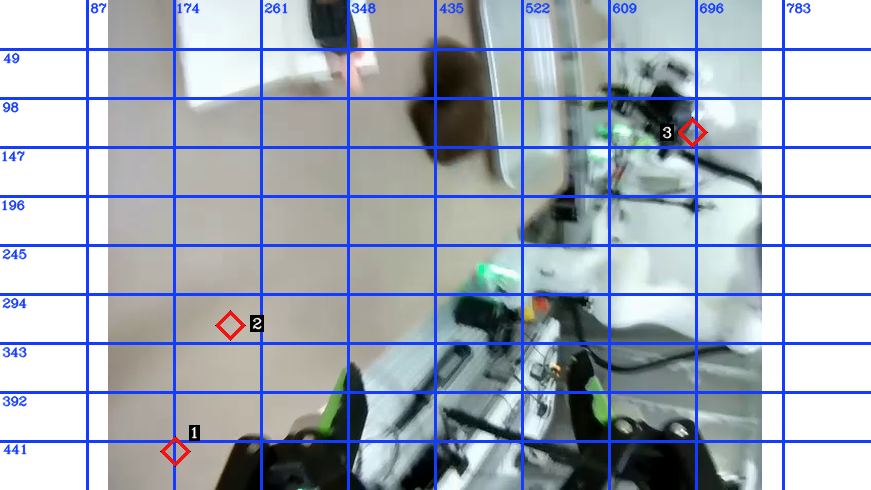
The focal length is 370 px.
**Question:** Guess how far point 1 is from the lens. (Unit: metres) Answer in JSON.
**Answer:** {"value_m": 0.234}

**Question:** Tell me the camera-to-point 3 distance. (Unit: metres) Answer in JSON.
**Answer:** {"value_m": 0.461}

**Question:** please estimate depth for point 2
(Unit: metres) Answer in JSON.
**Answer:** {"value_m": 0.281}

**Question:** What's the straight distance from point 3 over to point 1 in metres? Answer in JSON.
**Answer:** {"value_m": 0.759}

